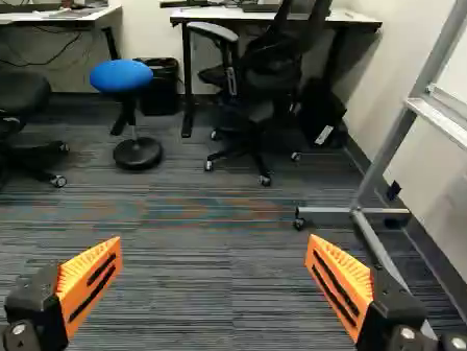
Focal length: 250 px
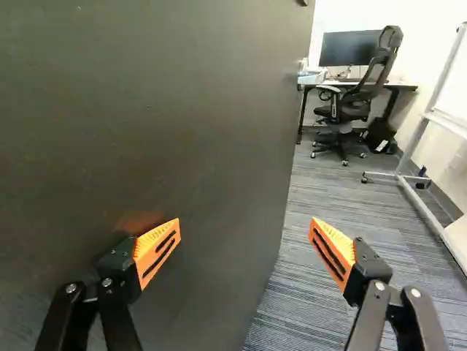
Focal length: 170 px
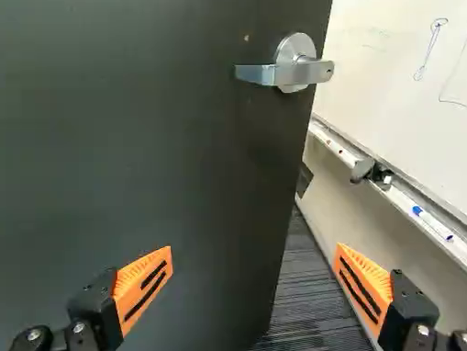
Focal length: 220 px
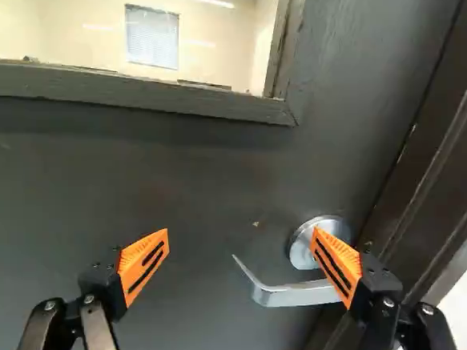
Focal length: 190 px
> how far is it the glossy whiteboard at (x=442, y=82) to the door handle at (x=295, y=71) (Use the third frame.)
0.53 m
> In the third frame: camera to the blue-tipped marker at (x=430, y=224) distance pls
0.52 m
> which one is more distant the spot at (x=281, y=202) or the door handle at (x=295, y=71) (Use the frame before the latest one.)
the spot at (x=281, y=202)
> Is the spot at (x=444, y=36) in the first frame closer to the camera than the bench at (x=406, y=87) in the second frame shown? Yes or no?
yes
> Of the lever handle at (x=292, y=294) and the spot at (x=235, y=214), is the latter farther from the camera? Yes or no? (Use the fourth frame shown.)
yes
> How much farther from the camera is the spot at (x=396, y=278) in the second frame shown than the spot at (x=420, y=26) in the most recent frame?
0.79 m
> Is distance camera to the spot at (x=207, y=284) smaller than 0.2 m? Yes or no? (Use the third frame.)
no
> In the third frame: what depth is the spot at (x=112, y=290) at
0.12 m
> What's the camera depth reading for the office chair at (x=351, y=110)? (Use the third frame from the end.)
1.82 m
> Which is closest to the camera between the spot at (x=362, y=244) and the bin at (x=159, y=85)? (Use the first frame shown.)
the spot at (x=362, y=244)
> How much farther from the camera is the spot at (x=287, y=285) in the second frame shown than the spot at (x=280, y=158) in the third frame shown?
0.55 m
